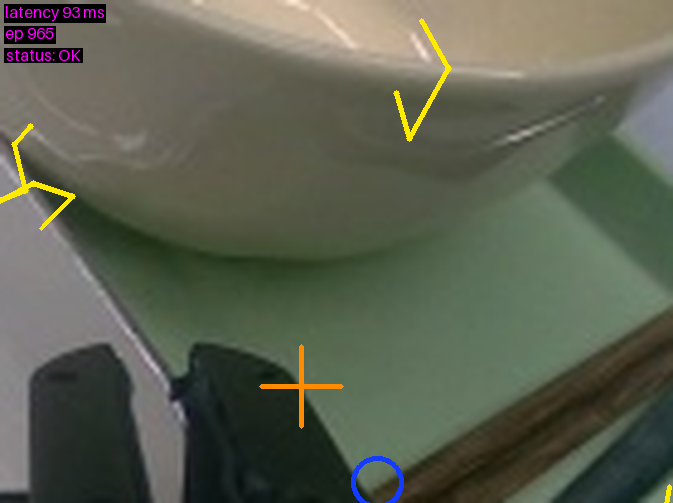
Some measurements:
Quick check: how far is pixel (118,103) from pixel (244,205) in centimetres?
2.3 cm

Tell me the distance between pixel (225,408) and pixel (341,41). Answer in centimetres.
12.6 cm

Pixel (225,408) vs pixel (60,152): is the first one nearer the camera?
Yes

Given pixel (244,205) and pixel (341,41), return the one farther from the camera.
Pixel (341,41)

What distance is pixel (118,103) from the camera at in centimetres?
12.0 cm

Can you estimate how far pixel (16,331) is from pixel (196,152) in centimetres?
4.6 cm

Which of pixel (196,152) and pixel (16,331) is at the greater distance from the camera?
Pixel (16,331)

